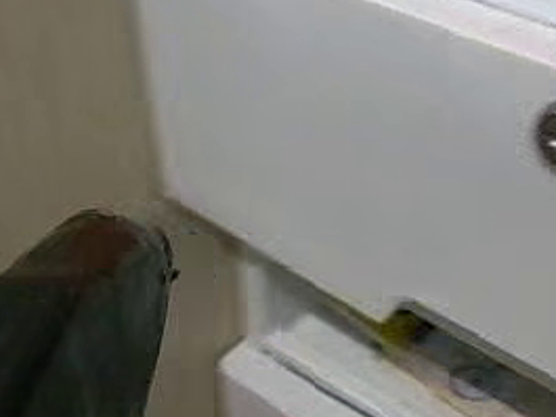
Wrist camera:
1. Estimate the distance between the camera and pixel (135, 258).
92 millimetres
2. Next, the distance between pixel (126, 327) and pixel (135, 258).
7 millimetres
3. Find the depth of pixel (124, 267).
88 millimetres
4. Let me know the depth of pixel (221, 413).
537 millimetres
5. Roughly how far is pixel (47, 162) from pixel (124, 267) in the actual scene?
302 millimetres
6. What distance separates pixel (126, 327) from the camera?
89 millimetres
